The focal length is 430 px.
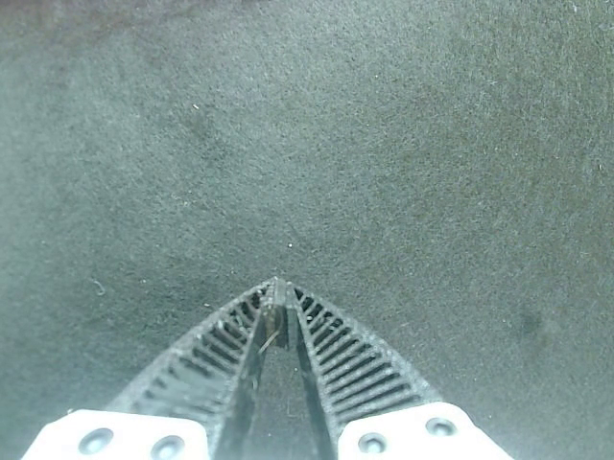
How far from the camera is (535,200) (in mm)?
188

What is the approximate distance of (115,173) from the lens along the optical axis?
0.501 ft

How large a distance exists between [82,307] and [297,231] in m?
0.076

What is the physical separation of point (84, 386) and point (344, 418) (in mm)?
94

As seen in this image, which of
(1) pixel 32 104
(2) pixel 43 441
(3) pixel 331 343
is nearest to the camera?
(2) pixel 43 441

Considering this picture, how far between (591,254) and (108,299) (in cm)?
19.2

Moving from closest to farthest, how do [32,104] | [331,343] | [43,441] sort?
[43,441] → [331,343] → [32,104]

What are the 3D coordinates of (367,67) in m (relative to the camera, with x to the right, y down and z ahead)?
(0.028, -0.066, 0.185)

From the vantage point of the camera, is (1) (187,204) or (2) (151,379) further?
(1) (187,204)

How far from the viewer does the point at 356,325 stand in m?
0.107

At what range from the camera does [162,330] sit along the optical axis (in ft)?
0.472

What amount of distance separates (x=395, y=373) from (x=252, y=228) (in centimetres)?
8.2

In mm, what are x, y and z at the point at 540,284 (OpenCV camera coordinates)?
(97, 24, 177)

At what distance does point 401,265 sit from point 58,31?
0.509ft

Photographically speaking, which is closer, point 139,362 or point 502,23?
point 139,362

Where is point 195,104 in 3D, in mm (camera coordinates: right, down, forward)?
(-40, -45, 165)

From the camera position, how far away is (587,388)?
16.9 cm

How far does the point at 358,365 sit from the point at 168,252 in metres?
0.083

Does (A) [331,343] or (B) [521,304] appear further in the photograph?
(B) [521,304]

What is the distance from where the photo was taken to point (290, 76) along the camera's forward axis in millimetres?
176

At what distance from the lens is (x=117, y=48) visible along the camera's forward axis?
0.164 metres

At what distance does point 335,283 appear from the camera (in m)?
0.159

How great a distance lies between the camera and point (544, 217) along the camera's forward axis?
187mm
